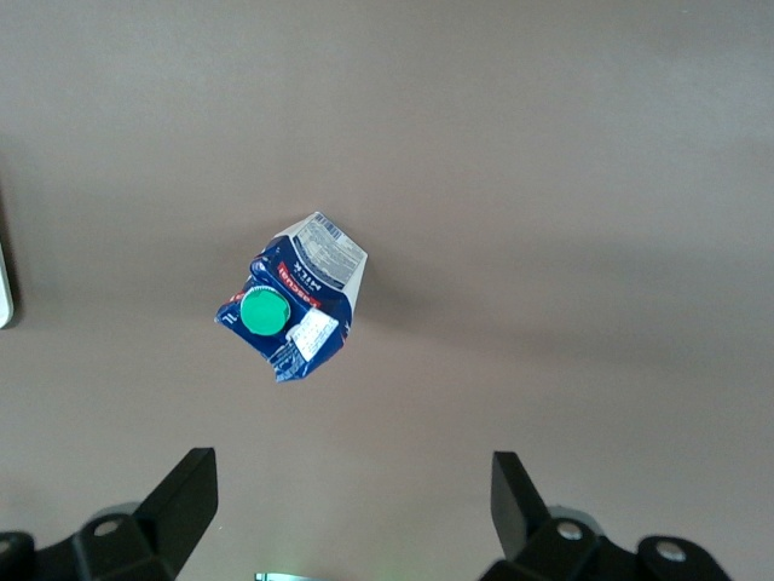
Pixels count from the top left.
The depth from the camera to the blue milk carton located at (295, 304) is 12 in.
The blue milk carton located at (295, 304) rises 8 in from the table.
